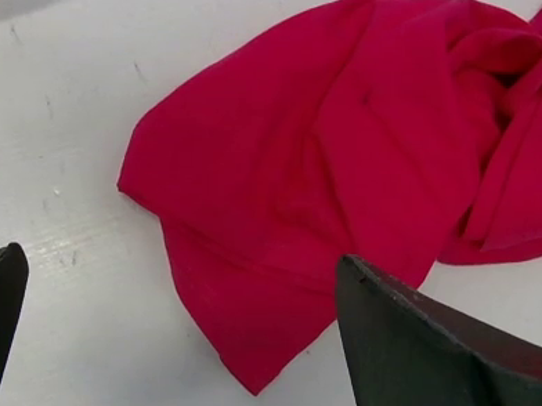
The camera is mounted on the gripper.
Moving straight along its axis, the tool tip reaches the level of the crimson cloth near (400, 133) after 18 centimetres.
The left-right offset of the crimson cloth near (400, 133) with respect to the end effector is 13 centimetres to the right.
